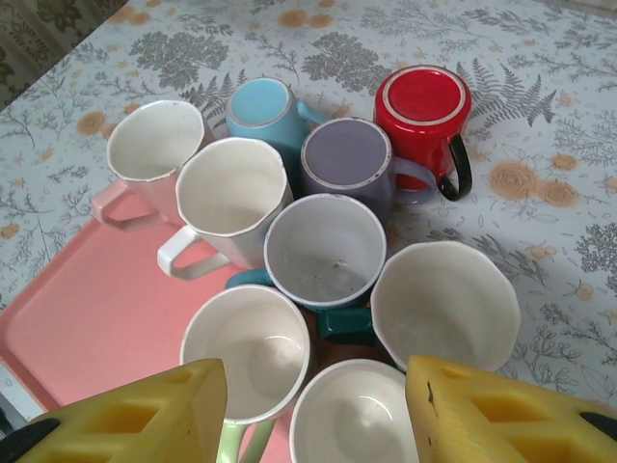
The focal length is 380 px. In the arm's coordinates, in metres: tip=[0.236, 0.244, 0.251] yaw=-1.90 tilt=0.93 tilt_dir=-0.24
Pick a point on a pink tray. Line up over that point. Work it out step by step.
Pink tray: pixel (77, 299)
Where the gripper would land: (353, 411)
Error right in the picture: about -0.265 m
Error up in the picture: about 0.106 m
Picture right, in the arm's axes = (cos(yaw), sin(yaw)) = (cos(-1.90), sin(-1.90)) = (-0.323, -0.946)
Picture up, in the arm's axes = (-sin(yaw), cos(yaw)) = (0.946, -0.323)
Move = error right * picture right + error up * picture up = -0.265 * (-0.323, -0.946) + 0.106 * (0.946, -0.323) = (0.186, 0.216) m
Goal = tip + move = (0.236, 0.244) + (0.186, 0.216) = (0.422, 0.460) m
Distance to move = sqrt(0.186^2 + 0.216^2) = 0.285 m
Lined up to begin with (within 0.02 m)? 0.285 >= 0.02, so no
